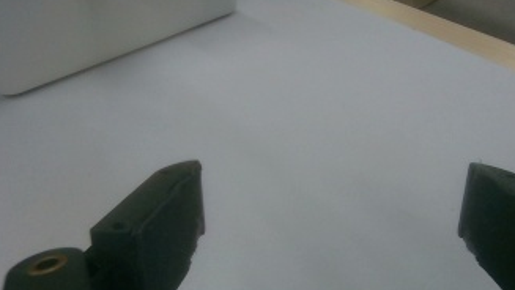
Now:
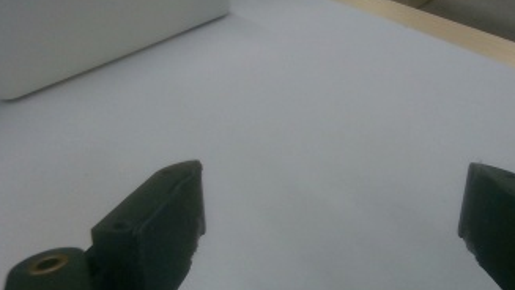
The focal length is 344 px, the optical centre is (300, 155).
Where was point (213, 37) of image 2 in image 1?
[216, 35]
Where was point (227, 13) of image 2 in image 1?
[233, 11]
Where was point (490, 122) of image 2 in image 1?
[494, 127]
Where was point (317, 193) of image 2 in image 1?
[319, 195]
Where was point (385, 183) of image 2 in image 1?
[387, 187]
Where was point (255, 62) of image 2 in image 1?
[259, 61]
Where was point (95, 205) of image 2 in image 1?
[95, 203]
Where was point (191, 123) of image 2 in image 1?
[193, 122]
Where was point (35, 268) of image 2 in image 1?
on the gripper
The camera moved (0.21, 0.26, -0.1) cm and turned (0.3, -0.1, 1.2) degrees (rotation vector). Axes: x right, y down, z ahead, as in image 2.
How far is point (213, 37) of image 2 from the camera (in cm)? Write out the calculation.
Match in image 1: (216, 35)
Lens distortion: small
Without the rotation = (216, 35) rotated by (-0.3, 0.1, -1.2) degrees = (214, 39)
Parallax in y = 39 - 37 = 2 px, too small to triangulate
Estimated depth ≈ 38.0 cm
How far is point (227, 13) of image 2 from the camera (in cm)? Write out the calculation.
Match in image 1: (233, 11)
Lens distortion: small
Without the rotation = (233, 11) rotated by (-0.3, 0.1, -1.2) degrees = (231, 15)
Parallax in x = 231 - 227 = 4 px, too small to triangulate
Estimated depth ≈ 41.8 cm
